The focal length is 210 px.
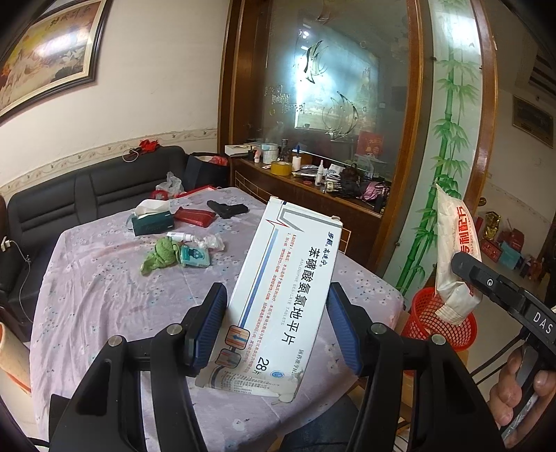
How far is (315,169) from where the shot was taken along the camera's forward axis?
994 mm

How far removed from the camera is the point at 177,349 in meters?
0.07

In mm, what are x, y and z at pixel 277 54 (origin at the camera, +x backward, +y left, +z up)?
(-1006, -2, 1113)

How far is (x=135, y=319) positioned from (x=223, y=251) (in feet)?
1.01

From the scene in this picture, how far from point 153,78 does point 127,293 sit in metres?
1.76

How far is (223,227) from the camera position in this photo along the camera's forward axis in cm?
70.2

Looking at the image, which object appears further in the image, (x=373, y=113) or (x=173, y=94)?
(x=173, y=94)

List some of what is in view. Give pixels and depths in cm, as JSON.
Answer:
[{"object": "white tablet box", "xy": [278, 296], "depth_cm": 11.0}]

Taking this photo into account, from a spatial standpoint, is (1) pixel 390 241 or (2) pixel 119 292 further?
(1) pixel 390 241

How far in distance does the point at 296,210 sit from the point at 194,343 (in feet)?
0.32

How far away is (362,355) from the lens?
6.4cm

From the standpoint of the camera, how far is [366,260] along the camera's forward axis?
78.9 centimetres

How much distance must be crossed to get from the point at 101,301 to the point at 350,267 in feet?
2.14

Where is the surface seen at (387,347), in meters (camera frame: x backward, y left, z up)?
(-0.062, -0.040, -0.042)

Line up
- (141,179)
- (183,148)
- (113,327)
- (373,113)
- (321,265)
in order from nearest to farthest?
(321,265) < (113,327) < (373,113) < (141,179) < (183,148)

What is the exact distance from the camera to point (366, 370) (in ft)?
0.20

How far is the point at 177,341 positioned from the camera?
0.222ft

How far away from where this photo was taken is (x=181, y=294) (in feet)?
1.42
